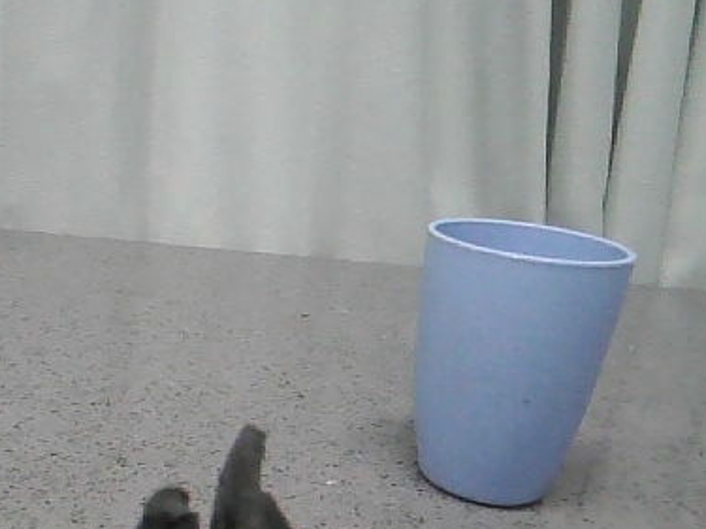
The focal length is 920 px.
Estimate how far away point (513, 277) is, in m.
0.33
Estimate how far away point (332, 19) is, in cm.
73.0
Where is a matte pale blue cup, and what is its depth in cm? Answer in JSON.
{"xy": [516, 360], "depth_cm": 34.3}
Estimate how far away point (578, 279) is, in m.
0.33
